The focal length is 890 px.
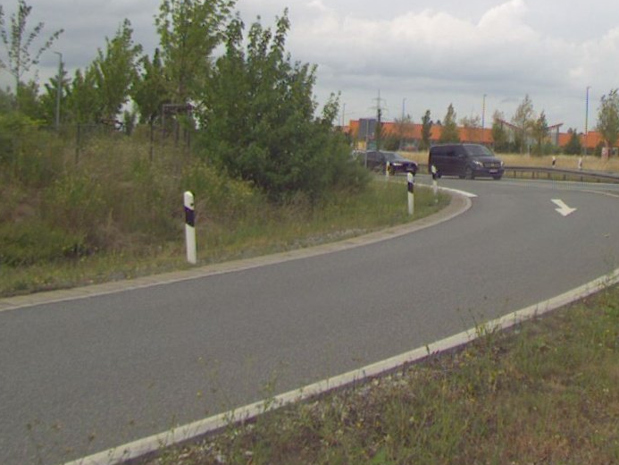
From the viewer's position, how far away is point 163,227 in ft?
55.9

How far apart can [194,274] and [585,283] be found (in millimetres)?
4905

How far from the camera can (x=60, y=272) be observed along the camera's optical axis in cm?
1184

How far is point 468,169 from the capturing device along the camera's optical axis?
150ft

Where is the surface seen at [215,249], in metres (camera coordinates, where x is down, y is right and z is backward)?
(0.25, -1.51, -14.67)

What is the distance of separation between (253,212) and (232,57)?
513 centimetres

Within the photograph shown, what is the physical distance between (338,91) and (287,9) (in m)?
2.68

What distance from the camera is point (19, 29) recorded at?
31840 millimetres

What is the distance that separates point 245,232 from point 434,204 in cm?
748

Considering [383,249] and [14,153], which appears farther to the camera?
[14,153]

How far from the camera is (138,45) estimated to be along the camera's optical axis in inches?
1581

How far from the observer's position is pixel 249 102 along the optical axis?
884 inches

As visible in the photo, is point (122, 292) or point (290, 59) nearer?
point (122, 292)

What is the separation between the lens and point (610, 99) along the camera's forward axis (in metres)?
70.1

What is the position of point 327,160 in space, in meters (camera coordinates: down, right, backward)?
(-1.94, 0.50, -24.55)

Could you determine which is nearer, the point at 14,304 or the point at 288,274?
the point at 14,304

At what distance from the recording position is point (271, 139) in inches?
888

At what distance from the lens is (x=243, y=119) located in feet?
76.8

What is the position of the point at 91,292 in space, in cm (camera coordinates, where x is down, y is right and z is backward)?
(63, -244, -1021)

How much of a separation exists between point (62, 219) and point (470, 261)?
7.58m

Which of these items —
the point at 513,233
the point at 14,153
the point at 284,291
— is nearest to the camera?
the point at 284,291

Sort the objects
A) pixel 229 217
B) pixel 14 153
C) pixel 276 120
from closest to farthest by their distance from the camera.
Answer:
1. pixel 14 153
2. pixel 229 217
3. pixel 276 120

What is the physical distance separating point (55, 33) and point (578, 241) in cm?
2385
